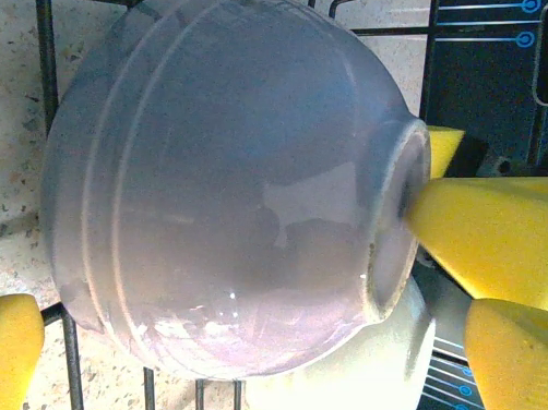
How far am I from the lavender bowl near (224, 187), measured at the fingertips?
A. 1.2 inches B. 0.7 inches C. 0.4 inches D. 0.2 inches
A.

